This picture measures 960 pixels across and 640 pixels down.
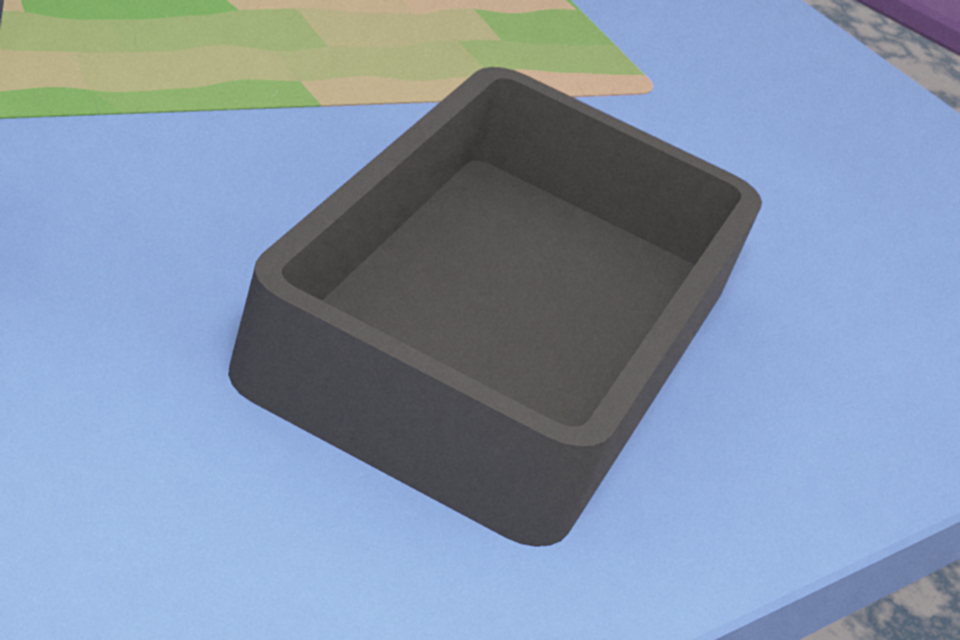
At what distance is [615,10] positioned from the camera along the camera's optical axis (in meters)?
0.780

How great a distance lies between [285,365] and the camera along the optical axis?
485 mm

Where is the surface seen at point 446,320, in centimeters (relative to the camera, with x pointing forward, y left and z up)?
(55.0, 1.1, 0.0)

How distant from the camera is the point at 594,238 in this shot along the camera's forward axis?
615 mm

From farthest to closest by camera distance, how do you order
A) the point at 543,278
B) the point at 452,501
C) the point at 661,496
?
the point at 543,278 > the point at 661,496 > the point at 452,501

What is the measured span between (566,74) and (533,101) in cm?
10.3

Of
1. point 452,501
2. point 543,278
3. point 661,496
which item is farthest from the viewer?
point 543,278

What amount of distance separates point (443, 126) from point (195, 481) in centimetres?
16.8

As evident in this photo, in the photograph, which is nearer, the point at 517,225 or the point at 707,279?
the point at 707,279

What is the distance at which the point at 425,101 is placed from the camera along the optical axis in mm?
663

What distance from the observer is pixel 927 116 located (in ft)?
2.577

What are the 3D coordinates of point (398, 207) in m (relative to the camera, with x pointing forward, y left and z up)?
(0.572, 0.027, 0.037)

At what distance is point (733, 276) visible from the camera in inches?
24.70

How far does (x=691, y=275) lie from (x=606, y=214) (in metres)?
0.086

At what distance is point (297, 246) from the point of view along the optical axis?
1.629 ft

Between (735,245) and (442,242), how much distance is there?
98 millimetres

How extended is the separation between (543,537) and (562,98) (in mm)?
193

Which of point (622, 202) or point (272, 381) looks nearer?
point (272, 381)

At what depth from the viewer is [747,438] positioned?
0.552 metres

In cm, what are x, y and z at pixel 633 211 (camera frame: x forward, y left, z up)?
(62.0, -5.5, 3.9)

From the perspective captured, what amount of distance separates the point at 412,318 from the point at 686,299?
0.086 meters

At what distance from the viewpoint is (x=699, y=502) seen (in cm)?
51.9
